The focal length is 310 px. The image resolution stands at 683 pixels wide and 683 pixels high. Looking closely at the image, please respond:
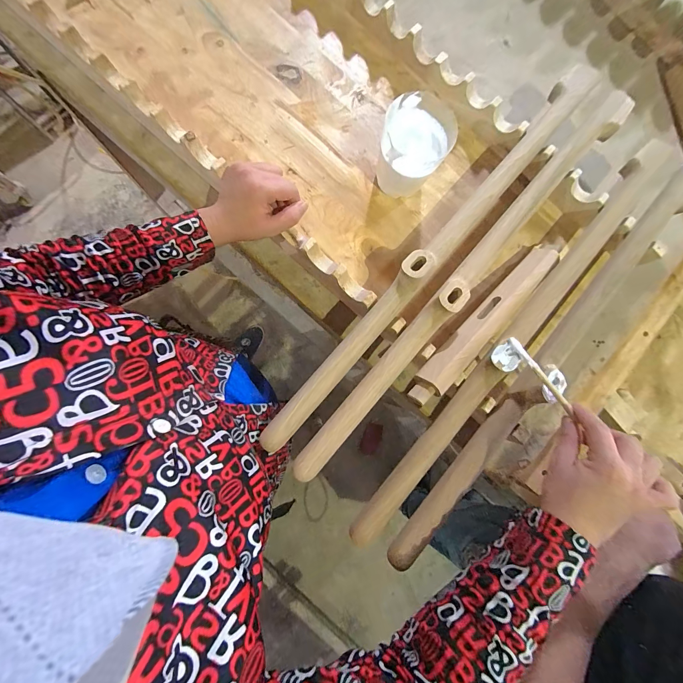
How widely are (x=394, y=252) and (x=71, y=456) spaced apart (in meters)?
0.408

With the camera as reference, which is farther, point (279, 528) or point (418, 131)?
point (279, 528)

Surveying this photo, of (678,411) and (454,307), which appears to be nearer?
(454,307)

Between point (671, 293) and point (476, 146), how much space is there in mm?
419

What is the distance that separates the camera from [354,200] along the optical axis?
17.89 inches

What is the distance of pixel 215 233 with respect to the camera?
0.379 metres

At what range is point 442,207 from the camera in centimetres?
46.8

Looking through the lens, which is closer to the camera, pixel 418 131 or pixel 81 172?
pixel 418 131

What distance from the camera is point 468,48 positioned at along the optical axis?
0.521 metres

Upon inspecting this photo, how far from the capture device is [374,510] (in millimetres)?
357

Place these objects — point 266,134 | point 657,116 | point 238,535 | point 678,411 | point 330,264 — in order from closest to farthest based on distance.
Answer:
point 238,535
point 330,264
point 266,134
point 657,116
point 678,411

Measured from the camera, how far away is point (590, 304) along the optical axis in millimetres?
409

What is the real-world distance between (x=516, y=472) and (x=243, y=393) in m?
0.400

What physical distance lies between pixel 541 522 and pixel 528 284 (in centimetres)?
27.8

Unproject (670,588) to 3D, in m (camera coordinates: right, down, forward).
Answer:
(0.474, 0.357, 0.452)

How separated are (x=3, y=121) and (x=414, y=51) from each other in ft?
5.788

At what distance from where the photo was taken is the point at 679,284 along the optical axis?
540mm

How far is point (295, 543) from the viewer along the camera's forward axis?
131.1cm

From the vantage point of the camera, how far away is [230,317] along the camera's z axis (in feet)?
4.509

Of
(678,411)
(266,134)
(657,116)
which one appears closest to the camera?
(266,134)

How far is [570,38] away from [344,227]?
54.8 cm

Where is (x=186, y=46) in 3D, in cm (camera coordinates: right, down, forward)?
(-22.3, -42.5, 45.2)

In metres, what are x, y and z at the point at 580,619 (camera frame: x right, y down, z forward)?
(0.290, 0.337, 0.380)
